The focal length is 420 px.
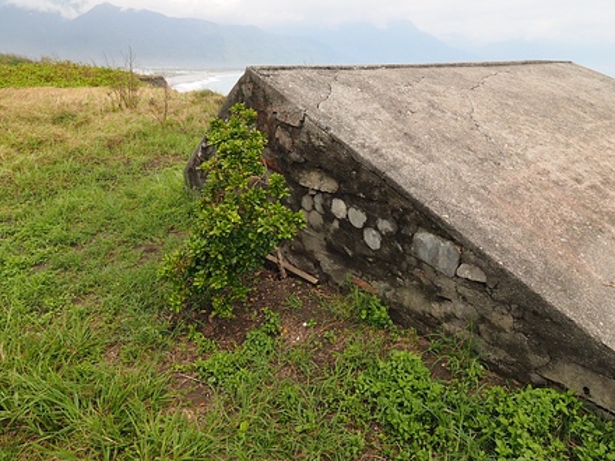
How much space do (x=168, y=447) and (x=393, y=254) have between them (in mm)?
1579

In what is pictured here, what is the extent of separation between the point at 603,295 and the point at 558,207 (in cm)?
74

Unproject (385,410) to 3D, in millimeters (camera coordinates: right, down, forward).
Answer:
(395, 901, 2130)

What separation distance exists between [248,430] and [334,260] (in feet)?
4.21

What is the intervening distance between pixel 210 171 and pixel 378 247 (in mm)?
1183

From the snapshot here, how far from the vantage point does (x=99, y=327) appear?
2.80 metres

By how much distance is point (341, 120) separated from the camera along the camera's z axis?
2892mm

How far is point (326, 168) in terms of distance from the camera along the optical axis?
9.31ft

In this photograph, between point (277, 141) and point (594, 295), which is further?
point (277, 141)

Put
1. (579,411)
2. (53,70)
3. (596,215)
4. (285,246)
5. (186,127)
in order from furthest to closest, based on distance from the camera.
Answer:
(53,70) → (186,127) → (285,246) → (596,215) → (579,411)

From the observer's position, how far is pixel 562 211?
2.61 meters

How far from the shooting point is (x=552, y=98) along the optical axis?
15.7 feet

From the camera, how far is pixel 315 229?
121 inches

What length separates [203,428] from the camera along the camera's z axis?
2.09 m

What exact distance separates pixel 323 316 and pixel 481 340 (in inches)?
39.3

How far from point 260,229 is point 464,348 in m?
1.38

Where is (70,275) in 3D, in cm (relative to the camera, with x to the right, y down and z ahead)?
(-185, 35, 336)

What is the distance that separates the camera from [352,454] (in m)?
1.97

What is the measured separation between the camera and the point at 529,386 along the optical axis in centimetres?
215

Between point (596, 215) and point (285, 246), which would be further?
point (285, 246)

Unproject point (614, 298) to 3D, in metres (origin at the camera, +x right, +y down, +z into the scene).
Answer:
(1.57, 0.34, 2.09)

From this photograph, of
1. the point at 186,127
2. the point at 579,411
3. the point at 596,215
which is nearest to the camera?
the point at 579,411
